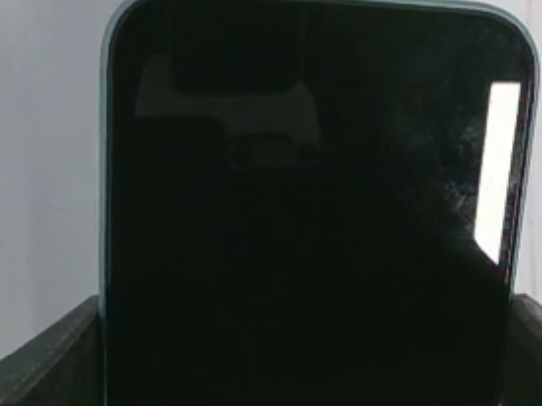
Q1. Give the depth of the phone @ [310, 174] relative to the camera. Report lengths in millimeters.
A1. Roughly 127 mm

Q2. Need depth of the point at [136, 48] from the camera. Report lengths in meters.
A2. Roughly 0.120 m

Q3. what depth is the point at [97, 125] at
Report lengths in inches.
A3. Roughly 6.8 in

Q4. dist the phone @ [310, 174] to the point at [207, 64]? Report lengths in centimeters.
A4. Roughly 2.4 cm

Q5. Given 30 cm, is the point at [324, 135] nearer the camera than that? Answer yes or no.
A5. Yes

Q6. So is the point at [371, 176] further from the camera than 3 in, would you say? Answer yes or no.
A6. Yes

